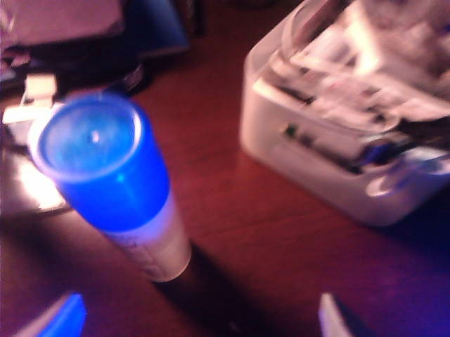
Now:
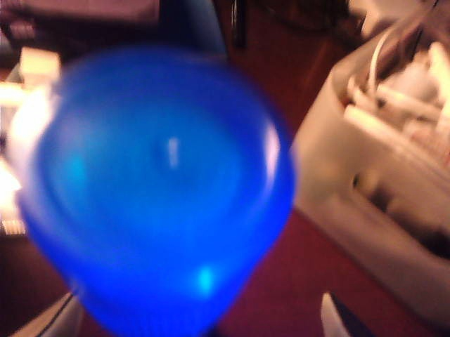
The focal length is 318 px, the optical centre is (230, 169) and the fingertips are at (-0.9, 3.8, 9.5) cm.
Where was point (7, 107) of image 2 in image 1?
[25, 122]
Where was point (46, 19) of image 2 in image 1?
[38, 49]
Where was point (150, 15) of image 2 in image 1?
[115, 29]
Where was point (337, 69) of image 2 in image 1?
[257, 49]
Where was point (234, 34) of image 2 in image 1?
[191, 25]
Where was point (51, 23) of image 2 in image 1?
[43, 51]
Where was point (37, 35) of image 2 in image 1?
[35, 63]
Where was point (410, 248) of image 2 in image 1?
[334, 171]
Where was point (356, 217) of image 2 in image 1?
[295, 158]
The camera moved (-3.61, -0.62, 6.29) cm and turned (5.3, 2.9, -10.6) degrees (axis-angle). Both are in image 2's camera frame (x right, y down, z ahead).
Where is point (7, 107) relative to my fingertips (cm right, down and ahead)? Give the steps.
Match in image 1: (25, 122)
Lens distortion: small
Corrected for the turn = (25, 122) rotated by (-5.3, -2.9, 10.6) degrees = (15, 112)
Disparity in x = 15 − 7 = 8 px, too small to triangulate
Depth by eye ≈ 20.1 cm
Right of the camera = (x − centre x) × depth ÷ focal length = (7 − 230) × 20.1 ÷ 318 = -14.1 cm
Down from the camera = (y − centre y) × depth ÷ focal length = (107 − 169) × 20.1 ÷ 318 = -3.9 cm
Offset = (right, down, depth) − fingertips = (-14.1, -3.9, 20.1) − (-0.9, 3.8, 9.5) = (-13.2, -7.7, 10.6) cm
Would closing now pinch that exact spot? no
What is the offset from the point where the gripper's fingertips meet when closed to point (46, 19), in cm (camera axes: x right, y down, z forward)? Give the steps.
Match in image 1: (38, 49)
Lens distortion: small
Corrected for the turn = (38, 49) rotated by (-5.3, -2.9, 10.6) degrees = (46, 44)
Disparity in y = 44 − 19 = 25 px
Pixels from centre = 44 − 169 = -125 px
Depth = (focal length × move down − pixels from centre × move ahead) ÷ disparity = (318 × (-0.62) − (-125) × 6.29) ÷ 25 = (-197.16 − (-786.25)) ÷ 25 = 589.09 ÷ 25 = 23.6 cm
Right of the camera = (x − centre x) × depth ÷ focal length = (46 − 230) × 23.6 ÷ 318 = -13.7 cm
Down from the camera = (y − centre y) × depth ÷ focal length = (19 − 169) × 23.6 ÷ 318 = -11.1 cm
Offset = (right, down, depth) − fingertips = (-13.7, -11.1, 23.6) − (-0.9, 3.8, 9.5) = (-12.8, -14.9, 14.1) cm
Would closing now pinch that exact spot? no
